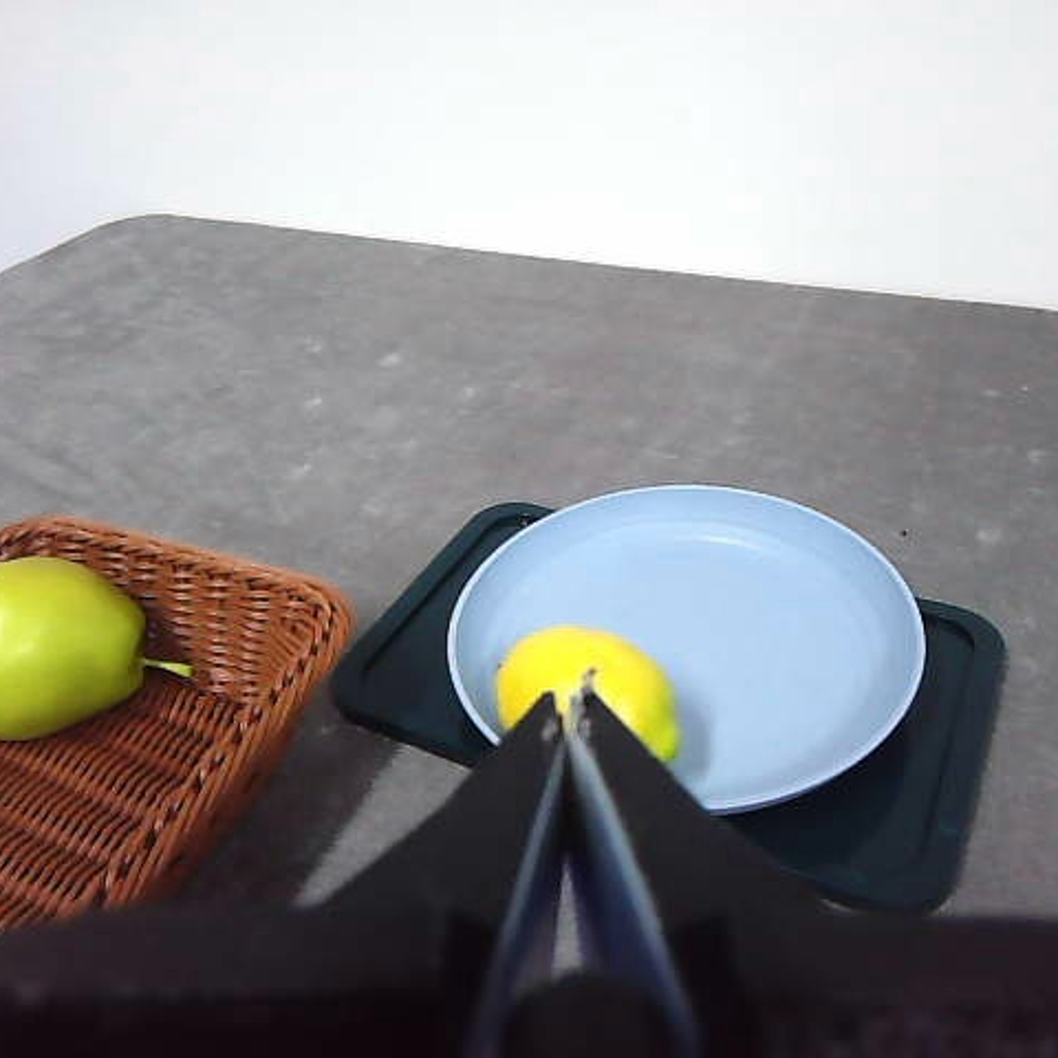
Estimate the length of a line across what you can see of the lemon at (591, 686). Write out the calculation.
True size ≈ 7.1 cm
Edges: (500, 668), (675, 703)
Size in pixels = √((675 - 500)² + (703 - 668)²) = 178 px
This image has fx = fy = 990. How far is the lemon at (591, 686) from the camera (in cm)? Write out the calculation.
Depth = focal length × true size / size in pixels = 990 × 7.1 / 178 = 39.5 cm
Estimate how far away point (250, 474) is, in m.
0.605
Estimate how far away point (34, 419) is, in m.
0.682
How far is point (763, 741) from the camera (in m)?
0.397
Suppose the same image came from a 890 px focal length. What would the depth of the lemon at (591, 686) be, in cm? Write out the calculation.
Depth = focal length × true size / size in pixels = 890 × 7.1 / 178 = 35.5 cm
